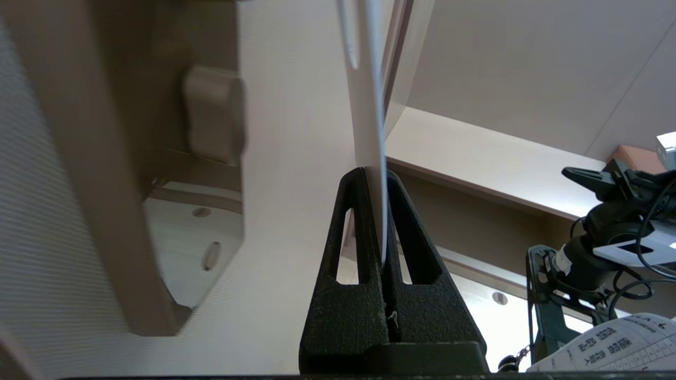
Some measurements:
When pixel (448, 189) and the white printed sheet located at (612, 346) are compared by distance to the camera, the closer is the white printed sheet located at (612, 346).
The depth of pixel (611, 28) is 103.0 centimeters.
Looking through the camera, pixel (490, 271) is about 123.0 centimeters away.
